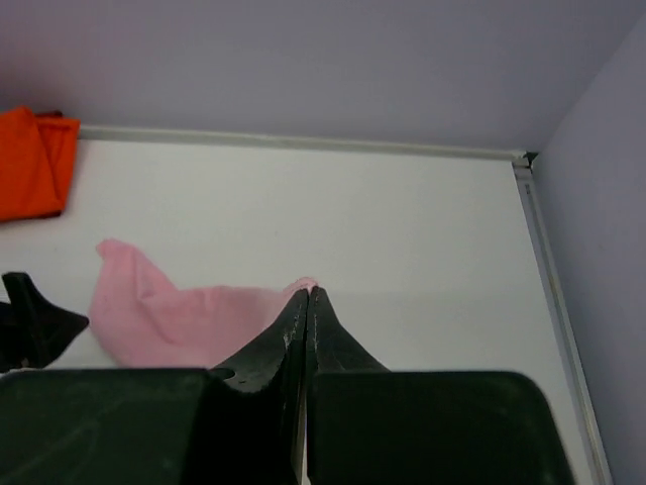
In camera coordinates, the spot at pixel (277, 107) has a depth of 736 millimeters.
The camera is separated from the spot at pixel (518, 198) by 750 millimeters.
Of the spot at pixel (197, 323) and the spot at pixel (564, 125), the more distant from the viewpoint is the spot at pixel (564, 125).
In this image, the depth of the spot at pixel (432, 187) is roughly 752 millimeters.
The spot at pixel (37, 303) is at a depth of 391 millimeters.
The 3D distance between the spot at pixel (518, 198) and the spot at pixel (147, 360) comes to 694 millimeters.
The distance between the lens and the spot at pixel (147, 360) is 572 millimeters.
